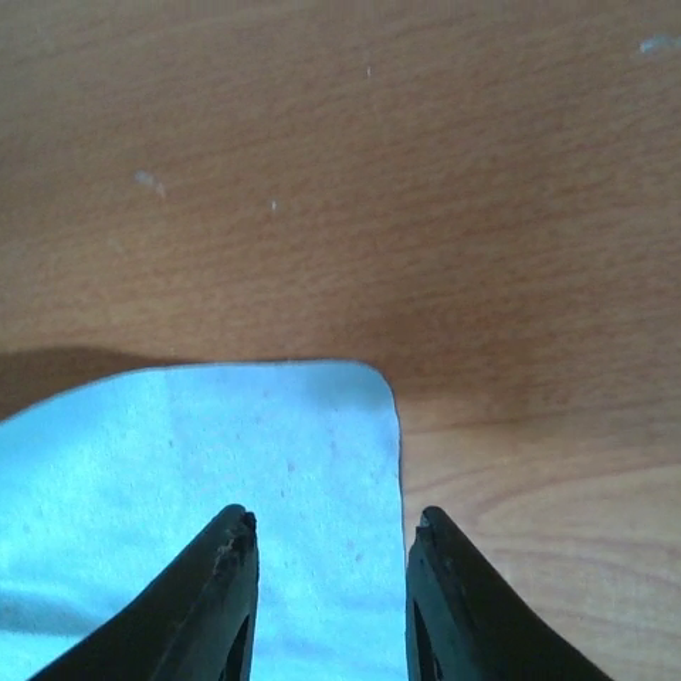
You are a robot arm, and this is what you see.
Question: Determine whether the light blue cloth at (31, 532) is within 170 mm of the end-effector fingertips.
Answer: yes

